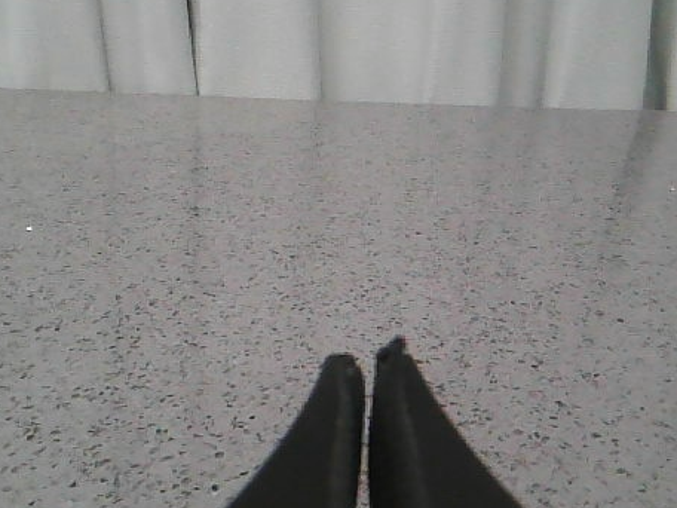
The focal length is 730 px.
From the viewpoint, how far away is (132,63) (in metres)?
0.597

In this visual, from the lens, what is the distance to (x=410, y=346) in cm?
29.7

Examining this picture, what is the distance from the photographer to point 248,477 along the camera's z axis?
0.231 metres

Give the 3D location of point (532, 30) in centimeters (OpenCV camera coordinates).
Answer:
(16.7, -19.3, 61.5)

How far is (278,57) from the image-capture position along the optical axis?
23.42 inches

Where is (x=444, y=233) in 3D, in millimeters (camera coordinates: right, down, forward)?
(57, -11, 393)

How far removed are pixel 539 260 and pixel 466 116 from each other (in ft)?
0.833

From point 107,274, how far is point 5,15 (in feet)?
1.108

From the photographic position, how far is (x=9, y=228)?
0.381 meters

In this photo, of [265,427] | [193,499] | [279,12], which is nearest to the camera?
[193,499]

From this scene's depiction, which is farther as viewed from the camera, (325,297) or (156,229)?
(156,229)

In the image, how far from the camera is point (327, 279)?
1.124 feet

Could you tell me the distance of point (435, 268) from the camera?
0.356 metres

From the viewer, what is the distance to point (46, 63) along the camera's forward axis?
0.590 metres

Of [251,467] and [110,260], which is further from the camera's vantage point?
[110,260]

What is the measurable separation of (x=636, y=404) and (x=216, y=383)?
152 mm

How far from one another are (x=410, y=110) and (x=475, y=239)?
0.241m

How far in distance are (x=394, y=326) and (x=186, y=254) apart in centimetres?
11.4

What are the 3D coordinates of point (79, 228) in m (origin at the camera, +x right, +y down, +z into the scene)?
(-0.132, -0.014, 0.383)

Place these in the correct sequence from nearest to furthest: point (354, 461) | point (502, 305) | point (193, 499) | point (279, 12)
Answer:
point (354, 461), point (193, 499), point (502, 305), point (279, 12)

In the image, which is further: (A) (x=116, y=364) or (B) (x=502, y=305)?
(B) (x=502, y=305)

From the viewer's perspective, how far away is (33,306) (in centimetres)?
31.6
